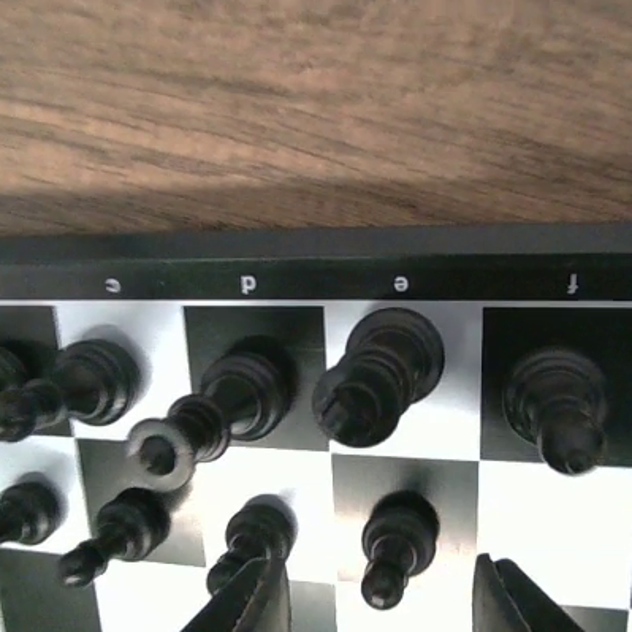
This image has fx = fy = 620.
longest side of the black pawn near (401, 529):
0.9 in
